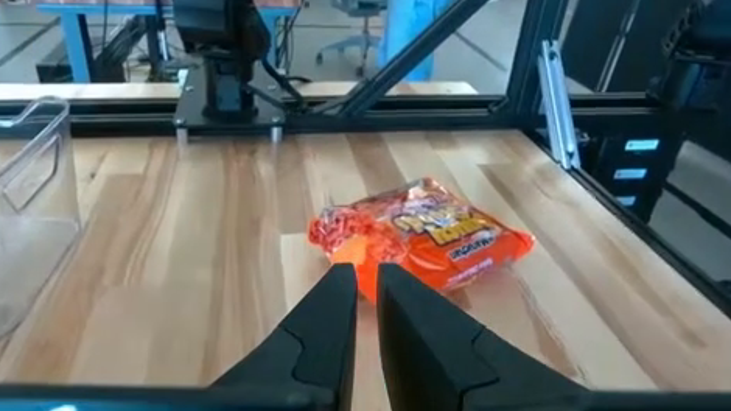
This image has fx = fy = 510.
Input: Please report the distance between the lens and point 229,59.
Output: about 53.9 cm
Input: Please report the distance between the lens and point 568,259.
Output: about 43.0 cm
Input: Please report the distance between the lens and point 262,214.
Output: about 45.3 cm
Input: Please report the distance between the lens and point 218,170.
Output: about 51.5 cm
Input: Please report the distance between the lens and point 725,329.
Output: about 37.4 cm
